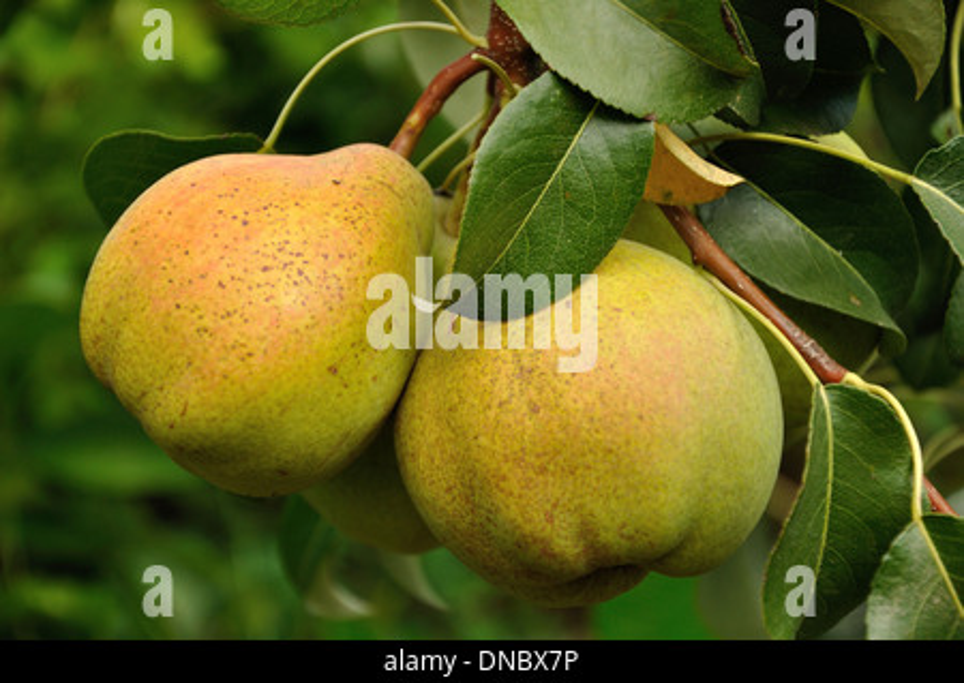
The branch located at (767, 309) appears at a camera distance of 32.2 centimeters.
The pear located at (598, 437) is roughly 7.1 centimeters across.
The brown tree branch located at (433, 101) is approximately 0.5 centimeters in width.
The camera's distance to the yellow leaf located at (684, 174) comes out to 31.9 centimeters.
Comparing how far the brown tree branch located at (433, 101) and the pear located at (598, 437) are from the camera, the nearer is the pear.
